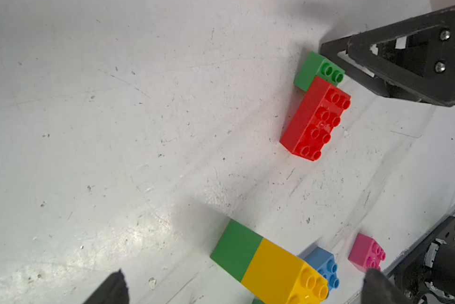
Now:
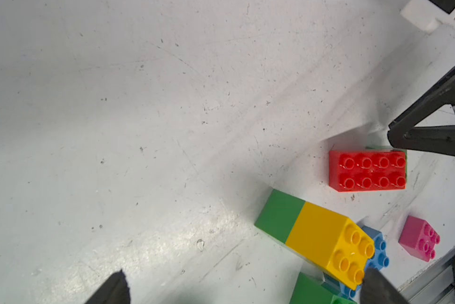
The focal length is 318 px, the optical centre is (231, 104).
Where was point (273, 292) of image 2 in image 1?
out of view
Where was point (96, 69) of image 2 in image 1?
[38, 102]
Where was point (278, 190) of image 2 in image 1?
[236, 221]
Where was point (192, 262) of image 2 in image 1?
[143, 302]
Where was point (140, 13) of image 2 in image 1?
[92, 38]
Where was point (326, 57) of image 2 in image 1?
[289, 82]
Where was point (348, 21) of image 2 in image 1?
[313, 46]
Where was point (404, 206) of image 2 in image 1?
[355, 224]
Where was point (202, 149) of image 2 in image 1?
[157, 183]
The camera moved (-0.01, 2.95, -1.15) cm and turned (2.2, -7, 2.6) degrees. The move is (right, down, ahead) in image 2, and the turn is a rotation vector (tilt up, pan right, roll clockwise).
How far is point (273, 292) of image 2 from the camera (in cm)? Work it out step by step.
In image 1: out of view, so can't triangulate
Depth by eye ≈ 25.8 cm
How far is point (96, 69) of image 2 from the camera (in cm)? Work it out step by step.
In image 1: (38, 102)
Lens distortion: small
Corrected for the turn = (38, 102) rotated by (-2.2, 7, -2.6) degrees = (88, 121)
Parallax in y = 121 - 69 = 52 px
Pixels from centre = 121 - 104 = 17 px
Depth = (focal length · move down - pixels from centre · move ahead) / parallax = (318 · 2.95 - 17 · (-1.15)) / 52 = (938.1 - (-19.55)) / 52 = 957.65 / 52 = 18.4 cm
